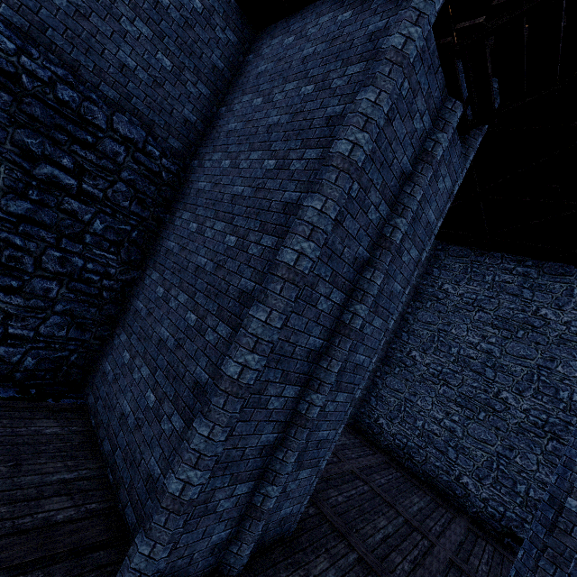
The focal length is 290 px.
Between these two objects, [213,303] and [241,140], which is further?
[241,140]

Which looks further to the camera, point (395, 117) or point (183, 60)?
point (183, 60)

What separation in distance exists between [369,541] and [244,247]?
700 cm

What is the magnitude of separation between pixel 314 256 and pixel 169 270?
3744 mm

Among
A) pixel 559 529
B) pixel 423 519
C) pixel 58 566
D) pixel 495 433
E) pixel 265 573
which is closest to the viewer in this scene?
pixel 58 566

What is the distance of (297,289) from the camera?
3543 mm

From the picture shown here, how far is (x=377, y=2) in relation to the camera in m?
4.70

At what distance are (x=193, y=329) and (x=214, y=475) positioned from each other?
2.14 meters

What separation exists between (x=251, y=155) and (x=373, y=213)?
2.78 metres

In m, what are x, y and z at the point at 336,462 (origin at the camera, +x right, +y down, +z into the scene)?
(1.57, 5.64, 9.38)

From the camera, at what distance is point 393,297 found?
5.38 m

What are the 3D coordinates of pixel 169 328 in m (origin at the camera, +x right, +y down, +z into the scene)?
(-2.16, 0.73, 5.25)

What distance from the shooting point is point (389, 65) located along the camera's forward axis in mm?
3562

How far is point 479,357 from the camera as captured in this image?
1166 centimetres

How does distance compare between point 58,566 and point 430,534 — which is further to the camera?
point 430,534

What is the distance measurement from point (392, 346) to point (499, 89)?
36.5ft

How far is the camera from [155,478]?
414 cm

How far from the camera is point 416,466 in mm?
11742

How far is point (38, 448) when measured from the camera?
4.74m

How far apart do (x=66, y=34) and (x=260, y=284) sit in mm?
5919

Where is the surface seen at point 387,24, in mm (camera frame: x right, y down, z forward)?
(1489, -3978, 4352)

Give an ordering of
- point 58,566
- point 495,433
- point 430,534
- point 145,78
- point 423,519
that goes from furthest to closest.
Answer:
point 495,433 → point 423,519 → point 430,534 → point 145,78 → point 58,566

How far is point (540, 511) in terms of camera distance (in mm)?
5336
